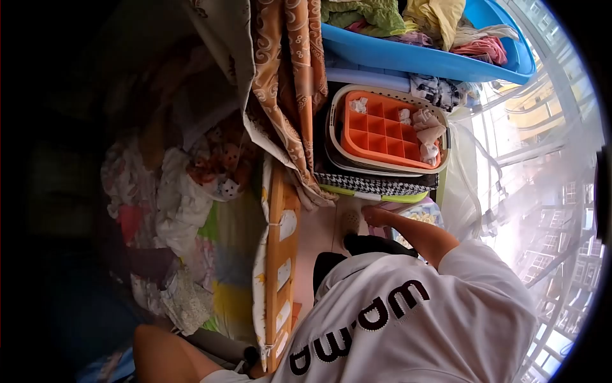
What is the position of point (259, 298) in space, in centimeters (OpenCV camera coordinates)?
(-16.9, 33.5, 55.6)

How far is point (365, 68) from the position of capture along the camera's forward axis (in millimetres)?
478

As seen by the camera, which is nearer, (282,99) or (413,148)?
(282,99)

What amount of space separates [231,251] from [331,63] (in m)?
0.816

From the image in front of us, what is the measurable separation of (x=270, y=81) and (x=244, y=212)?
24.76 inches

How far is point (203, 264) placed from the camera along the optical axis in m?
0.793

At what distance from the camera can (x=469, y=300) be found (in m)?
0.124

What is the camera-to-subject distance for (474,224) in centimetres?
59.0

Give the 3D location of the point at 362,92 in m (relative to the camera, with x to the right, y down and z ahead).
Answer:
(0.157, -0.314, 0.530)

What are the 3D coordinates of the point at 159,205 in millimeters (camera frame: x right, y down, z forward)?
(-787, 57, 791)

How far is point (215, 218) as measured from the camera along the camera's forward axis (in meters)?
0.799

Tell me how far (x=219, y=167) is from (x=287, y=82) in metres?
0.587

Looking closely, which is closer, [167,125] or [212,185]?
[212,185]

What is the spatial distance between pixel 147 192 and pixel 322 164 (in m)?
0.950

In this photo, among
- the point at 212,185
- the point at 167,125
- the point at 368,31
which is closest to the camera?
the point at 368,31

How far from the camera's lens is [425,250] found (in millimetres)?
340

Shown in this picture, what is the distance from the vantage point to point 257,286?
1.836 feet

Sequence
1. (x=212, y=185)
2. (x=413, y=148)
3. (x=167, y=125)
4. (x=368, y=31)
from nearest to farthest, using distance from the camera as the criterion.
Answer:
(x=368, y=31) < (x=413, y=148) < (x=212, y=185) < (x=167, y=125)

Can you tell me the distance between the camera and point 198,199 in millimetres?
748

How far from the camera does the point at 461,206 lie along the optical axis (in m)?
0.654

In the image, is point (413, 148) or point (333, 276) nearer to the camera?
point (333, 276)

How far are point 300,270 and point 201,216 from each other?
0.644 metres

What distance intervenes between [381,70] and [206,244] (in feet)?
3.198
